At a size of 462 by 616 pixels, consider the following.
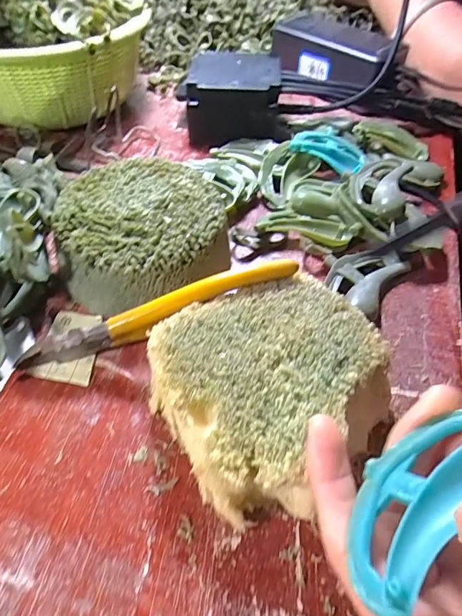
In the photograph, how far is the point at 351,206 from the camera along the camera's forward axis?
0.953ft

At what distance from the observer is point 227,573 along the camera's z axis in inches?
6.40

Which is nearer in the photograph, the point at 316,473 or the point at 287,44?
the point at 316,473

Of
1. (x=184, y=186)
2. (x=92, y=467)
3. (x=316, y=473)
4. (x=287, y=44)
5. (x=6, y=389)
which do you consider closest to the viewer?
(x=316, y=473)

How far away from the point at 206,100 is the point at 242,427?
29.7 centimetres

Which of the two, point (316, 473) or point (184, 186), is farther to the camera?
point (184, 186)

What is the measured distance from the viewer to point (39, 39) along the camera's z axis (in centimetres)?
33.5

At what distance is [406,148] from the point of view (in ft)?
1.216

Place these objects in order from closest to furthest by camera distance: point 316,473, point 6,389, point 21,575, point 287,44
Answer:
1. point 316,473
2. point 21,575
3. point 6,389
4. point 287,44

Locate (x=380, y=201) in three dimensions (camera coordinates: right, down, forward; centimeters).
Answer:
(10.3, -7.3, 29.7)

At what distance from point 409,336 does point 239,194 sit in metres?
0.155

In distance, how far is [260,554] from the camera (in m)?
0.167

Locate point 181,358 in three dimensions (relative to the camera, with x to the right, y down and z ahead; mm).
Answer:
(-22, 23, 181)

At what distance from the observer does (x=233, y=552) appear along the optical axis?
16.8 centimetres

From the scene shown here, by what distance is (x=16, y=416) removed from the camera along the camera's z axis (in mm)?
205

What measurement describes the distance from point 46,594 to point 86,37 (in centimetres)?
35.7

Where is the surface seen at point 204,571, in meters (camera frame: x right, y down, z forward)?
(-0.011, 0.109, 0.162)

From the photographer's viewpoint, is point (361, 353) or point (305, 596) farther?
point (361, 353)

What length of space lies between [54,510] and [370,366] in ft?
0.512

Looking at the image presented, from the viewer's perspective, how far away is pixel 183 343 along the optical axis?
0.615 feet

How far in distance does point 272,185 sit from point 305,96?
0.327 feet

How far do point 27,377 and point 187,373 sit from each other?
0.103 meters

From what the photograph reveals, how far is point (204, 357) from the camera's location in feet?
0.598
